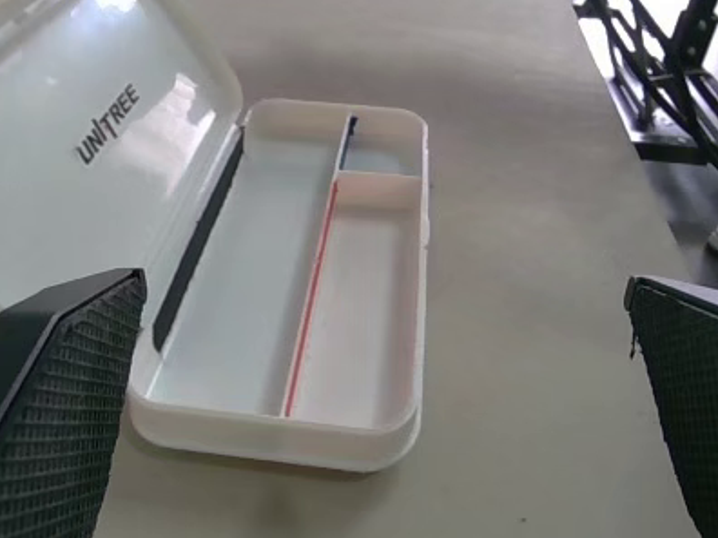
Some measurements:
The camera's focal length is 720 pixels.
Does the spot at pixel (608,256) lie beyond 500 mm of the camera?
No

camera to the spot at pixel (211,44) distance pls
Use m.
0.314 m

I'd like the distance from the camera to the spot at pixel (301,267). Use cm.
27.5 cm

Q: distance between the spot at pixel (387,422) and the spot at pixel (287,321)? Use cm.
5.5 cm

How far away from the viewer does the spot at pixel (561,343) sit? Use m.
0.254 m

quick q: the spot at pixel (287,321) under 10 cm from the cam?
No

